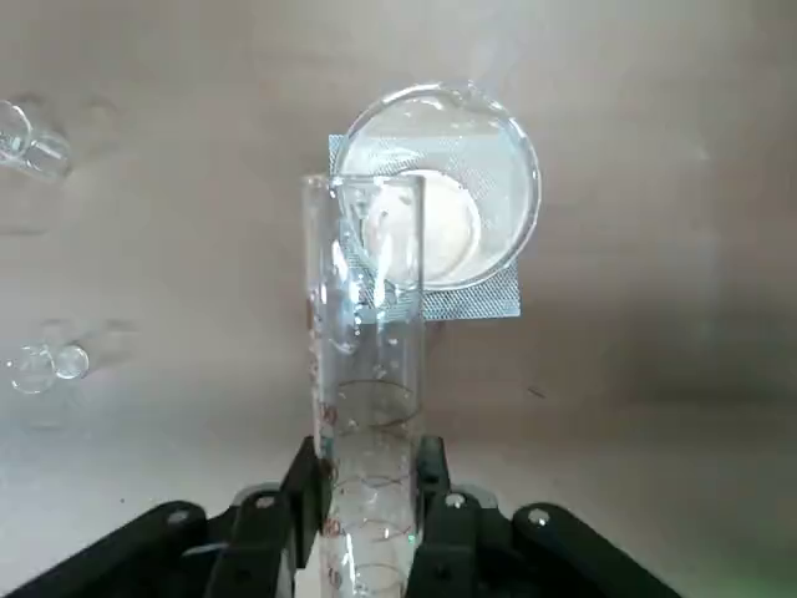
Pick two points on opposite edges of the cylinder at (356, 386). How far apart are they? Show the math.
Actual size ≈ 2.7 cm
Endpoints: (313, 386), (420, 386)
Size in the image = 420 - 313 = 107 px
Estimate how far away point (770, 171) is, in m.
0.48
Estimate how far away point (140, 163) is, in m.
0.45
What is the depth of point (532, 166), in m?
0.22
